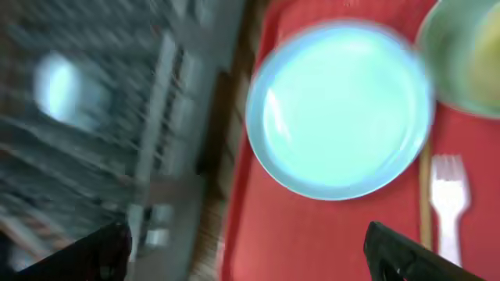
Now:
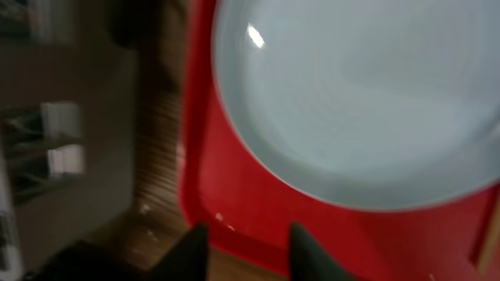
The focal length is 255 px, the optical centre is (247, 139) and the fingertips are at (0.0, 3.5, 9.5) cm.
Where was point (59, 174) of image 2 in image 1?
[153, 245]
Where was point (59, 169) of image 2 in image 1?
[153, 242]
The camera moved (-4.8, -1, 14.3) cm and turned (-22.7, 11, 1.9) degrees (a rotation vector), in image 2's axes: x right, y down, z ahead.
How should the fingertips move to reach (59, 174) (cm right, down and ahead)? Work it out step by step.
Match in image 1: (153, 245)
Lens distortion: small
Corrected for the turn = (153, 245) rotated by (22.7, -11, -1.9) degrees = (105, 146)
Disparity in x = 105 - 59 = 46 px
Pixels from centre = 105 - 247 = -142 px
Depth = (focal length * move right - pixels from centre * move ahead) / disparity = (255 * (-4.8) - (-142) * 14.3) / 46 = (-1224 - (-2030.6)) / 46 = 806.6 / 46 = 17.5 cm
Right of the camera ~ -13.1 cm
Down from the camera ~ 2.4 cm
From the fingertips = (right, down, depth) - fingertips = (-13.1, 2.4, 17.5) - (0.0, 3.5, 9.5) = (-13.1, -1.1, 8.0) cm
Between the fingers? no
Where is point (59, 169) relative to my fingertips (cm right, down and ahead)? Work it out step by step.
Match in image 1: (153, 242)
Lens distortion: small
Corrected for the turn = (153, 242) rotated by (22.7, -11, -1.9) degrees = (104, 144)
Disparity in x = 104 - 59 = 45 px
Pixels from centre = 104 - 247 = -143 px
Depth = (focal length * move right - pixels from centre * move ahead) / disparity = (255 * (-4.8) - (-143) * 14.3) / 45 = (-1224 - (-2044.9)) / 45 = 820.9 / 45 = 18.2 cm
Right of the camera ~ -13.6 cm
Down from the camera ~ 2.2 cm
From the fingertips = (right, down, depth) - fingertips = (-13.6, 2.2, 18.2) - (0.0, 3.5, 9.5) = (-13.6, -1.3, 8.7) cm
Between the fingers? no
